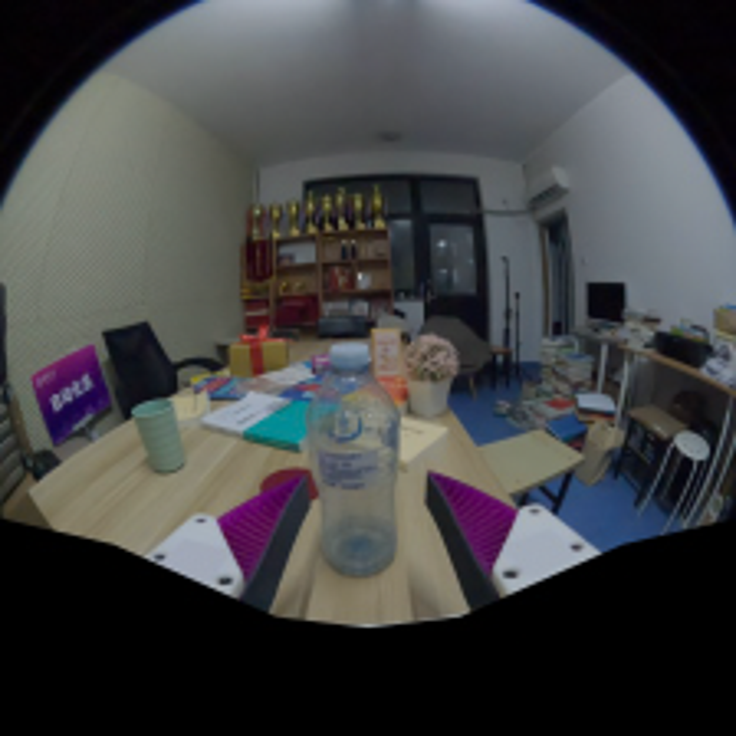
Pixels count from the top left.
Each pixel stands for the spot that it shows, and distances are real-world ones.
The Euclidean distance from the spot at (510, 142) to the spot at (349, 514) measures 4.046 m.
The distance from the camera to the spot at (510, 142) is 2.374 m.
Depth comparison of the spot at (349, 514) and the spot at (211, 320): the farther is the spot at (211, 320).
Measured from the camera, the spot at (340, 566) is 0.218 m away.
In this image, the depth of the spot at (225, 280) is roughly 2.862 m.
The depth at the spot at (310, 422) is 0.204 m.
